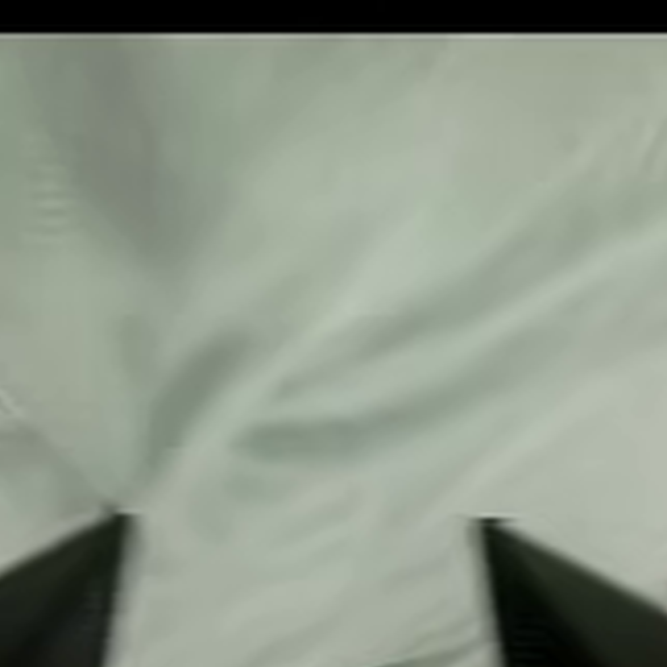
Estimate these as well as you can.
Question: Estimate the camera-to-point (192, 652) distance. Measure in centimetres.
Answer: 26.7 cm.

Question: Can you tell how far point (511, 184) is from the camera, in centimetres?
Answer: 22.6 cm.

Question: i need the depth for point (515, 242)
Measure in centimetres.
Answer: 23.7 cm.

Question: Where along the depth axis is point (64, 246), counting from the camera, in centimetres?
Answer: 18.4 cm.

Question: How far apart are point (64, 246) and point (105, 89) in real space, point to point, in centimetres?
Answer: 3.0 cm.

